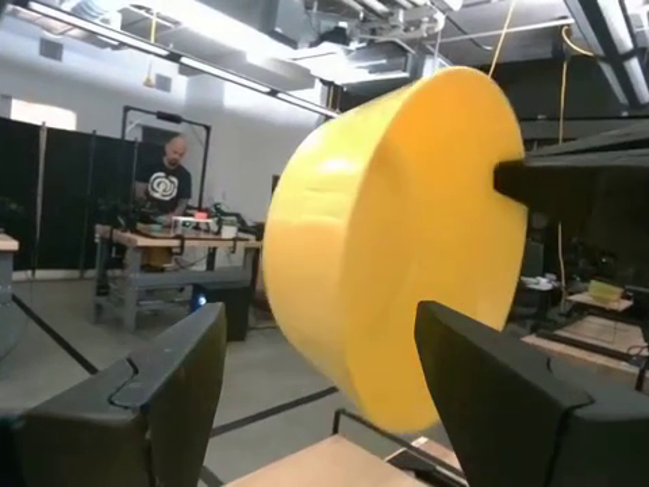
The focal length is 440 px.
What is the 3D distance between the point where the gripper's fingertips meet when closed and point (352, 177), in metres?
0.037

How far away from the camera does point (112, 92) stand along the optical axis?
440.0 centimetres

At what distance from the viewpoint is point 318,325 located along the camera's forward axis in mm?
119

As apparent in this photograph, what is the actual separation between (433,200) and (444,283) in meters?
0.035

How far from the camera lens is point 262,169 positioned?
199.67 inches

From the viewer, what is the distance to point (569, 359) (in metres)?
1.714

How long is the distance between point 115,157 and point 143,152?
0.289 meters

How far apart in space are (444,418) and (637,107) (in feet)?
16.364

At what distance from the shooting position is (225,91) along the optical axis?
4865mm

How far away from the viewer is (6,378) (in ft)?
8.167

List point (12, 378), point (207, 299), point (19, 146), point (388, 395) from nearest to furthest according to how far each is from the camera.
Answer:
point (388, 395) → point (12, 378) → point (207, 299) → point (19, 146)

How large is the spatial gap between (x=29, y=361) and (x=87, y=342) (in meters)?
0.464

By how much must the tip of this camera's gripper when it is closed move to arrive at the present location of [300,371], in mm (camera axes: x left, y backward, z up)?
(187, -3261, -967)

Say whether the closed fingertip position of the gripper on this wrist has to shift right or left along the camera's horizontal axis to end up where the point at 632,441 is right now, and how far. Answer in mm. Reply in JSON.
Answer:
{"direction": "right", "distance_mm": 34}

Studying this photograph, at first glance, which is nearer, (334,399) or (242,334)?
(334,399)

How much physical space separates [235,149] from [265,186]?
53.6cm

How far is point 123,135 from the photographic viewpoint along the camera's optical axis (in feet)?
14.234

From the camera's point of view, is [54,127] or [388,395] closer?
[388,395]

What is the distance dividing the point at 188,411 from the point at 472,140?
14.3cm

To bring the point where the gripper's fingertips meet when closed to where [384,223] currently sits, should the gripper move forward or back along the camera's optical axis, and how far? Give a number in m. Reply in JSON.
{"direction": "forward", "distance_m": 0.062}

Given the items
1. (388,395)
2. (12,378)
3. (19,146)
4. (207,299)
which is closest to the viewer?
(388,395)

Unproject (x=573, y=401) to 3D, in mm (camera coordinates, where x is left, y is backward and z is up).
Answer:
(-35, -63, -22)

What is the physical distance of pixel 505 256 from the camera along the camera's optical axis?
0.188 metres

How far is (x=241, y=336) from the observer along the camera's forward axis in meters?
3.868

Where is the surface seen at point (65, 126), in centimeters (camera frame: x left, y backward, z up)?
(263.6, -423.1, 119.4)

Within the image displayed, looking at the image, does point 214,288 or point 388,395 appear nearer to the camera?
point 388,395

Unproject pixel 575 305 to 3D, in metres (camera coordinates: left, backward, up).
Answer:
(-1.289, -2.368, -0.319)
